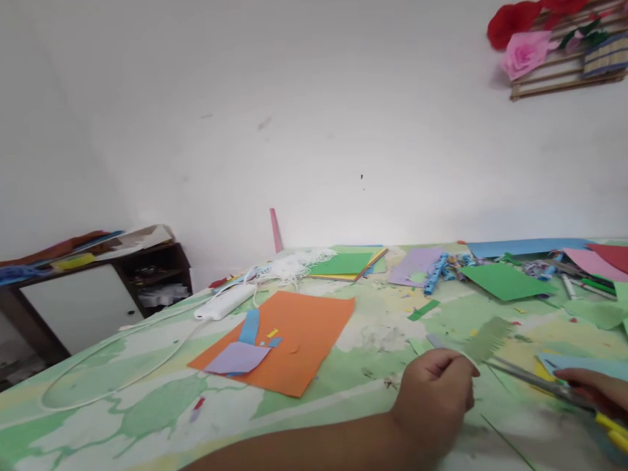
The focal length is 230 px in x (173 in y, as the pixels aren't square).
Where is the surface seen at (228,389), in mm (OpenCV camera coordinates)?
(-115, 278, 328)

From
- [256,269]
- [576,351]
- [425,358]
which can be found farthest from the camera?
[256,269]

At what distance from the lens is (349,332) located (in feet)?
1.293

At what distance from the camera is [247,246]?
154.6 centimetres

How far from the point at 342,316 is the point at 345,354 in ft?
0.358

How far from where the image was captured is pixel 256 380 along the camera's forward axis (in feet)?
1.087

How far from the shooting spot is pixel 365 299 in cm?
49.4

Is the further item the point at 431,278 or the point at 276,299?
the point at 276,299

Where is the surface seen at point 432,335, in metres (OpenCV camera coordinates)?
(0.189, 0.211, 0.349)

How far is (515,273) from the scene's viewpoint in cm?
46.4

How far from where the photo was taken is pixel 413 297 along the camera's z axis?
0.467m

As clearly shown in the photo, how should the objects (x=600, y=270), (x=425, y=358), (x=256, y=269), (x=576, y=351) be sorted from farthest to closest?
(x=256, y=269) → (x=600, y=270) → (x=576, y=351) → (x=425, y=358)

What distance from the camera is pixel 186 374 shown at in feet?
1.236

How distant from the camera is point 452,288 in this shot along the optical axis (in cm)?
47.7

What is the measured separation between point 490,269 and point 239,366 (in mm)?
563

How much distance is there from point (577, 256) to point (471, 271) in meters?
0.252

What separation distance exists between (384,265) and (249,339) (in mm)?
429

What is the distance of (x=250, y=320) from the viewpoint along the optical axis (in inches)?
19.58

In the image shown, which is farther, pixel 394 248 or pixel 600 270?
pixel 394 248

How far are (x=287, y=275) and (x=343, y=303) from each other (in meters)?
0.239

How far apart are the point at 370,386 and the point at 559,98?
3.117 ft

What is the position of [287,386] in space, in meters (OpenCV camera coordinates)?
(-0.034, 0.264, 0.309)

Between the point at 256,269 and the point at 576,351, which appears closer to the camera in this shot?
the point at 576,351
